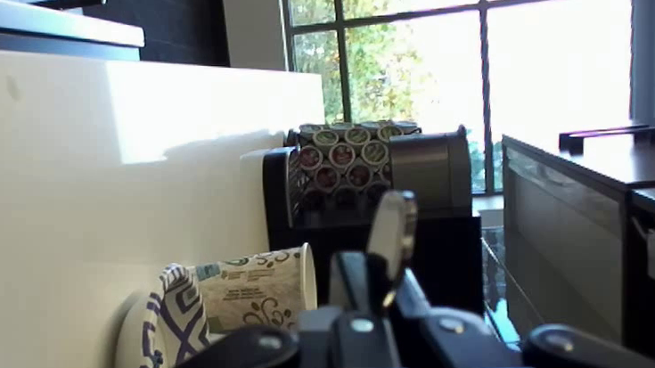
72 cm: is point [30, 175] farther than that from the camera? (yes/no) no
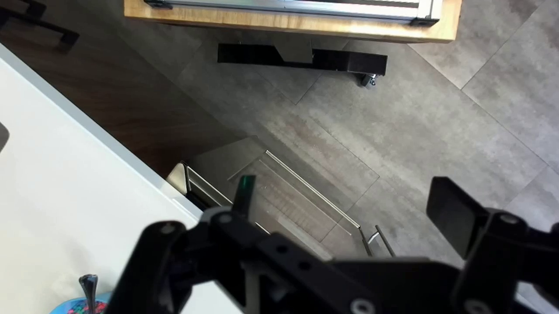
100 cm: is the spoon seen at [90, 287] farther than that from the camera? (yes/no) no
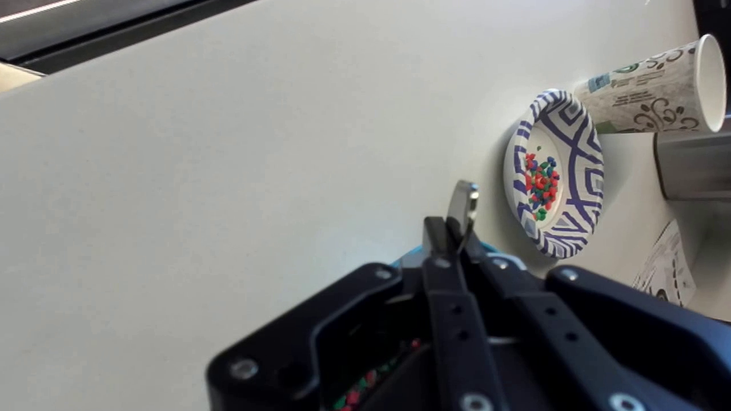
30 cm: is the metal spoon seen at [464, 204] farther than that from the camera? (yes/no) no
